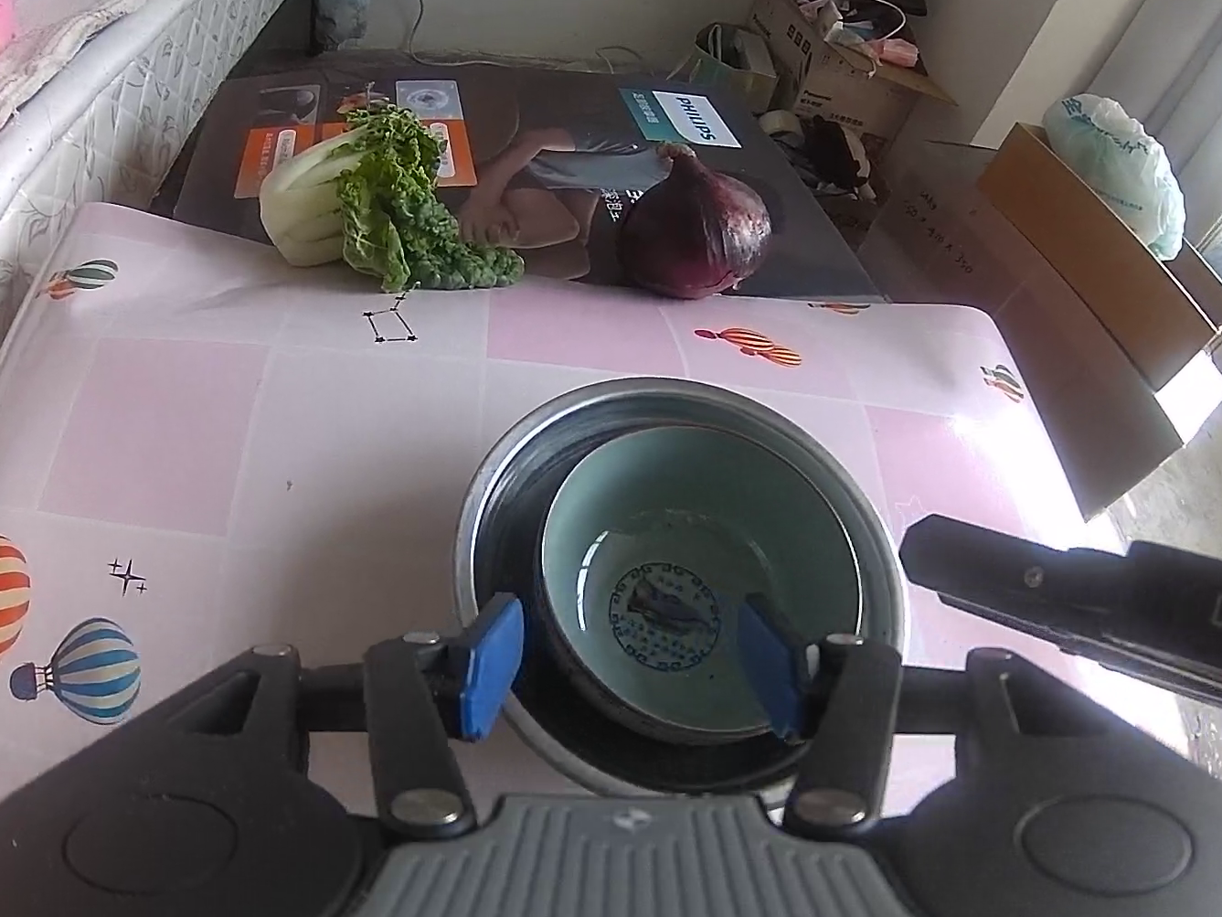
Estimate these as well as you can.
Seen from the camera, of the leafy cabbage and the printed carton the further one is the printed carton.
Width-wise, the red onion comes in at 89 millimeters.
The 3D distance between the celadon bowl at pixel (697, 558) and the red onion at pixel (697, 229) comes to 227 millimeters.
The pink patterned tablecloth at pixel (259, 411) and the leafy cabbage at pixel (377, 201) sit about 147 millimeters from each other.
